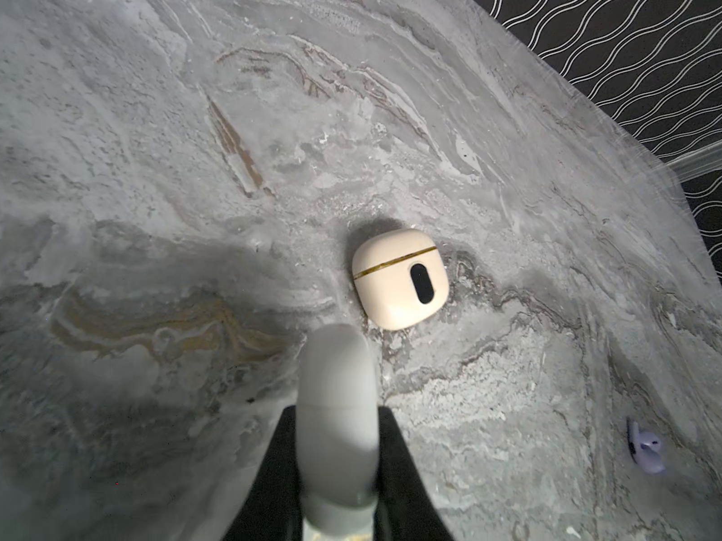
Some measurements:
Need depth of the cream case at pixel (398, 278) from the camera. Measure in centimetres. approximately 14.5 centimetres
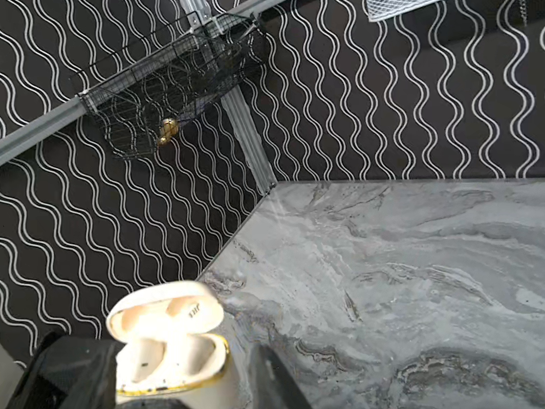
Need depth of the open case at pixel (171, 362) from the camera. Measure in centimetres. approximately 14.0 centimetres
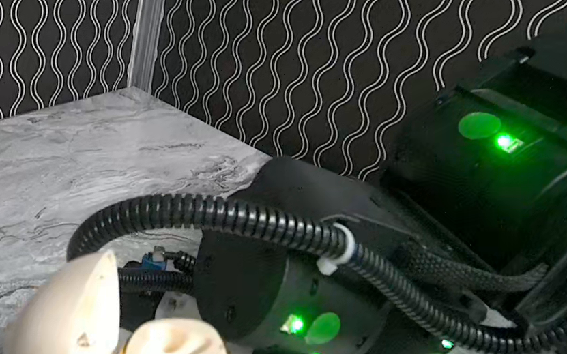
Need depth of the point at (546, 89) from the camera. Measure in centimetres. approximately 21.4 centimetres
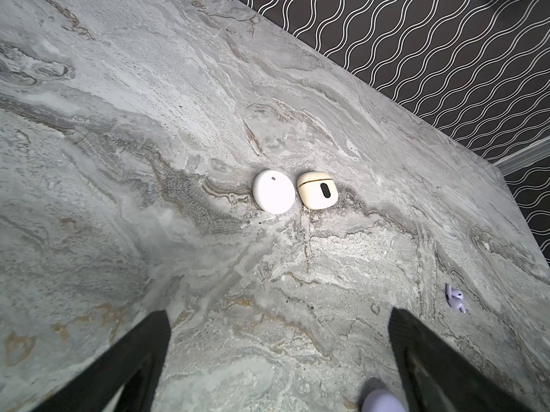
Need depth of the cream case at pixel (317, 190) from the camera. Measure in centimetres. approximately 27.4 centimetres
